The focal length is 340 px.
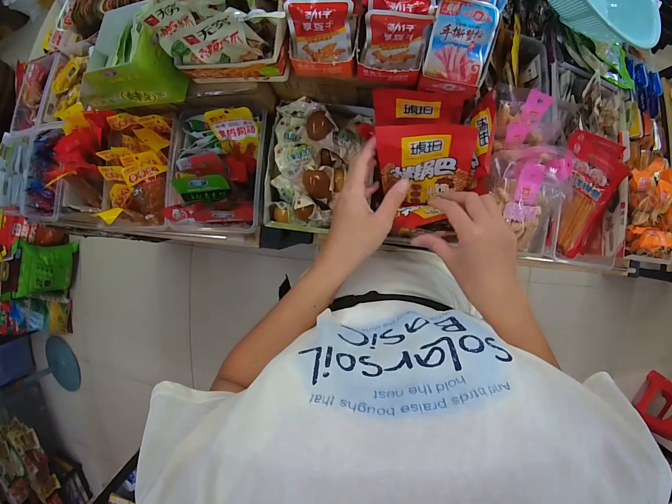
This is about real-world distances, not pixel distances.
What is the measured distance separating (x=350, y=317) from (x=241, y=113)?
31.9 cm

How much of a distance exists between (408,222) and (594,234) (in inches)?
16.74

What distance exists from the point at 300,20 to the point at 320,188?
24.2 cm

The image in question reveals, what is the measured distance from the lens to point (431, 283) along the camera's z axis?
43.8cm

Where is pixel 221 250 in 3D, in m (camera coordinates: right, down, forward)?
(-0.514, -0.003, 1.446)

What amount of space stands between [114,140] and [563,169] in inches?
31.56

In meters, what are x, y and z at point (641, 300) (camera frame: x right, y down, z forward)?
(1.848, 0.322, 1.409)

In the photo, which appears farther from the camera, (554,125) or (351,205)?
(554,125)

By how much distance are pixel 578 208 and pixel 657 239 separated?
163mm

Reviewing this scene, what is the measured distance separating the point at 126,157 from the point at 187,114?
126mm

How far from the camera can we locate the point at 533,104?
35.7 cm

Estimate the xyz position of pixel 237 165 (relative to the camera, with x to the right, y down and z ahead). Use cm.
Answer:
(-15.2, -13.0, 48.5)

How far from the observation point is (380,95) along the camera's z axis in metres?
0.404

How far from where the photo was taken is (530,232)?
44.3 centimetres

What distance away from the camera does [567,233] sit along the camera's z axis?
492mm

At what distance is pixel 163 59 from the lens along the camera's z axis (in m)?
0.326

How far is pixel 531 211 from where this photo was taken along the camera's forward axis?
16.37 inches

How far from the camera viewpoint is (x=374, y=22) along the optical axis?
279 mm

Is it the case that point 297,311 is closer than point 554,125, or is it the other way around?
point 297,311

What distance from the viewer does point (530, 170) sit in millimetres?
385
